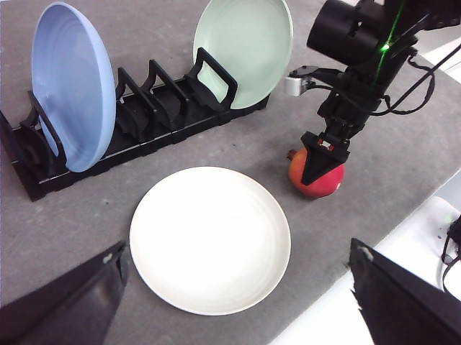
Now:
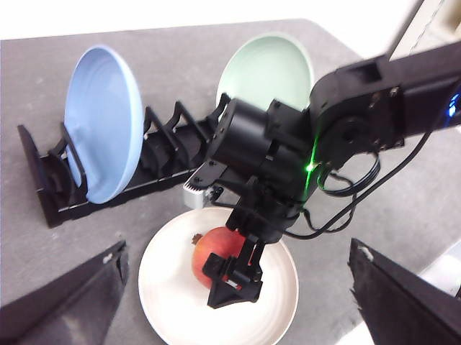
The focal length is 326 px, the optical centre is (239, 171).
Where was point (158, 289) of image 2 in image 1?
[151, 251]
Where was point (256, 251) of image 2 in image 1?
moved
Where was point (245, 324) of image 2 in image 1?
[240, 277]
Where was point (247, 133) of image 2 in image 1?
moved
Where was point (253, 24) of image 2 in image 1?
out of view
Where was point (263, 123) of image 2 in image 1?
moved
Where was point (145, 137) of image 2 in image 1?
[122, 101]
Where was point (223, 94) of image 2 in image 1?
[199, 49]
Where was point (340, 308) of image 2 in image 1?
[332, 254]
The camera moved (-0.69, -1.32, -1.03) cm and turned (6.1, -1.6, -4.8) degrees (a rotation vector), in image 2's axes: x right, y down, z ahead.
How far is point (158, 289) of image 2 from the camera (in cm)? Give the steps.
Match in image 1: (151, 251)
Lens distortion: small
Without the rotation = (151, 251) rotated by (-6.1, 1.6, 4.8) degrees = (150, 281)
Parallax in x = 150 - 158 = -8 px, too small to triangulate
Estimated depth ≈ 40.4 cm
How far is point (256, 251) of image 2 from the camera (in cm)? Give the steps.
Match in image 1: it moved, so can't triangulate
Estimated depth ≈ 35.3 cm
